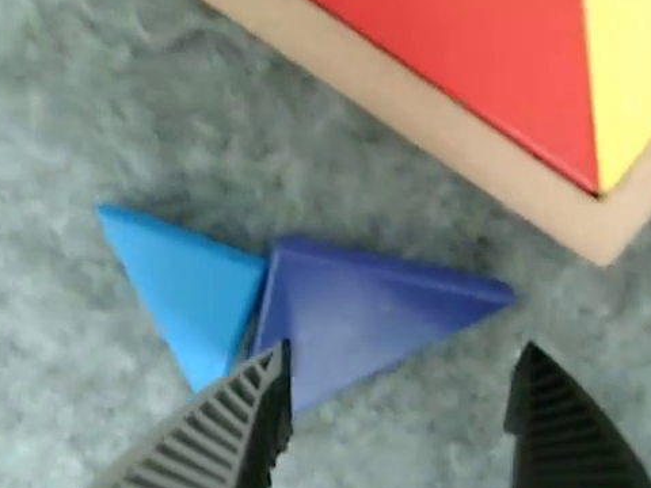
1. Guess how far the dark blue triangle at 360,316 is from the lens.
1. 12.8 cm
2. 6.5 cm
1
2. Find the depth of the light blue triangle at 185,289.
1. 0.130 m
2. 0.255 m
1
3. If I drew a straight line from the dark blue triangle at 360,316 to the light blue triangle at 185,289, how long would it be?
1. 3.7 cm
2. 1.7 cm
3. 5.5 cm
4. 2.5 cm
1
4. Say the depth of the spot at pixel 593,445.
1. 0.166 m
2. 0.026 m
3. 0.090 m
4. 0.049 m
3
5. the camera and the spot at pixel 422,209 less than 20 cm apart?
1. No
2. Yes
2
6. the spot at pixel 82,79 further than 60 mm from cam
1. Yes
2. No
1
